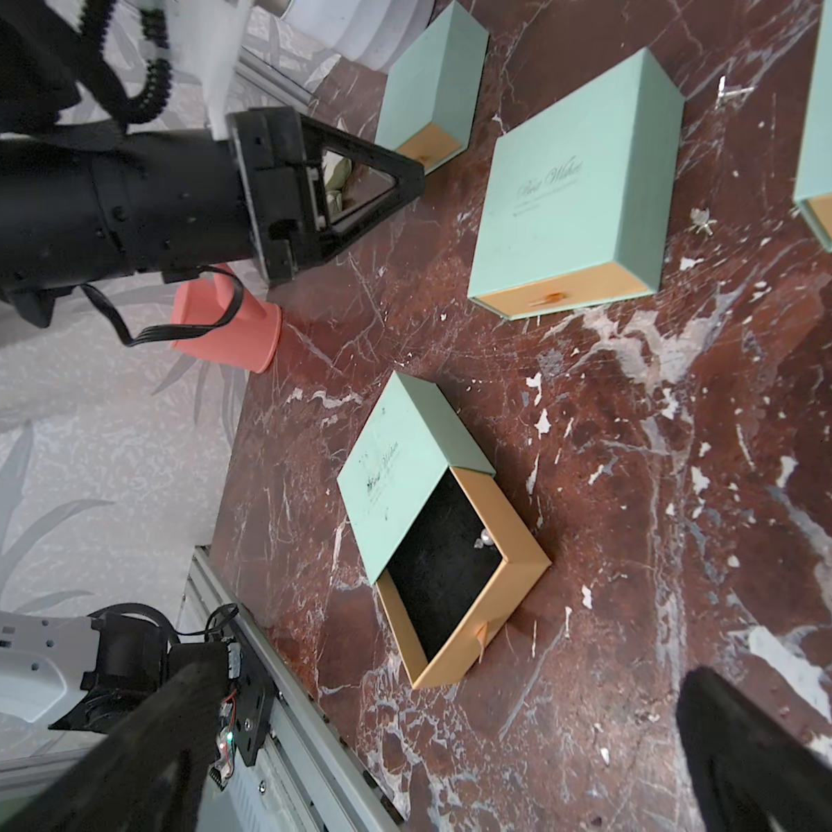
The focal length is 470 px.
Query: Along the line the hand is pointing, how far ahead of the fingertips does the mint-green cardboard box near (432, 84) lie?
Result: 0.348 m.
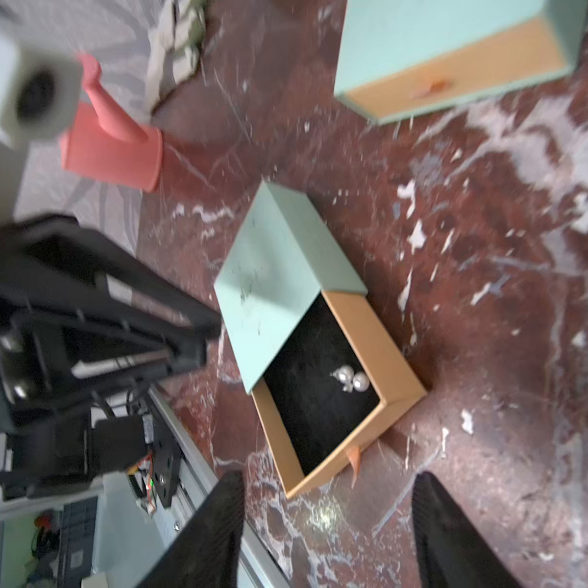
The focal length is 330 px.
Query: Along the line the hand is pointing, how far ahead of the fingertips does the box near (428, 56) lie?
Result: 0.086 m.
